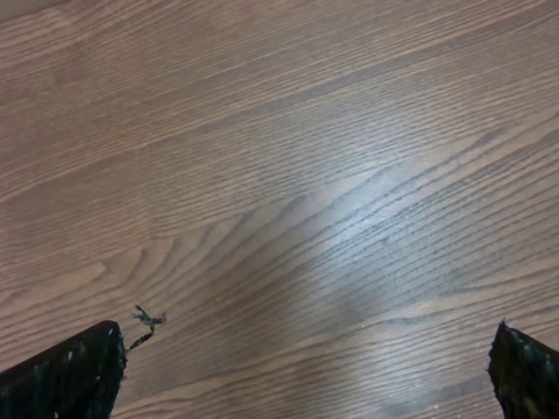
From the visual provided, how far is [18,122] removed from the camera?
1.231 feet

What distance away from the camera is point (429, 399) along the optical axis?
301 millimetres

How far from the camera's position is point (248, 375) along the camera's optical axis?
321mm

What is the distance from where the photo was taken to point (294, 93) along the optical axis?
348 mm

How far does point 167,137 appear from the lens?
14.02 inches

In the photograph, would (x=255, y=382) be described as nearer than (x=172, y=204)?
Yes

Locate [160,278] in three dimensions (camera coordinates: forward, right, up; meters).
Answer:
(0.340, -0.103, -0.061)

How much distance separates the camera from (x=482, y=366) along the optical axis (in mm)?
299

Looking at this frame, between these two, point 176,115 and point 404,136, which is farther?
point 176,115

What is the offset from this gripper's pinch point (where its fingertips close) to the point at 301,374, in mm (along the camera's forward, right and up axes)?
(221, 11, -104)

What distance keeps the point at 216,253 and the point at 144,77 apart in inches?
7.06

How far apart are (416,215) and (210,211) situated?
18.1 centimetres

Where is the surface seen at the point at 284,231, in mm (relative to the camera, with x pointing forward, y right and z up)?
(333, 5, -19)

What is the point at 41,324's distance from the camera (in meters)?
0.348

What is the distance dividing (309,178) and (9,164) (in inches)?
10.94

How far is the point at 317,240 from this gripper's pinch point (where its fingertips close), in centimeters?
23.5

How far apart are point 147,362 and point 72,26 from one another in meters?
0.324

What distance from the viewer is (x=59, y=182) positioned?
0.363 metres

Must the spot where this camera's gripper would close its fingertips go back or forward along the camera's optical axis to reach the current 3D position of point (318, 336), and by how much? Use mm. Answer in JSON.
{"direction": "forward", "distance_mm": 223}

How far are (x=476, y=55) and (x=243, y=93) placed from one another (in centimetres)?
21.7

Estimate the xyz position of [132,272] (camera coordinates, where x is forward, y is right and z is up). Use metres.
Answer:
(0.344, -0.129, -0.056)

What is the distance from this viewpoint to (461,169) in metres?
0.321

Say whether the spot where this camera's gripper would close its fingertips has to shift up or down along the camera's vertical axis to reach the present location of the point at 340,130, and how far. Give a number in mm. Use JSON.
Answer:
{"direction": "up", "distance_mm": 105}

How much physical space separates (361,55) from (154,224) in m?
0.243

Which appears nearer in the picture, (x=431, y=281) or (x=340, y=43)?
(x=431, y=281)
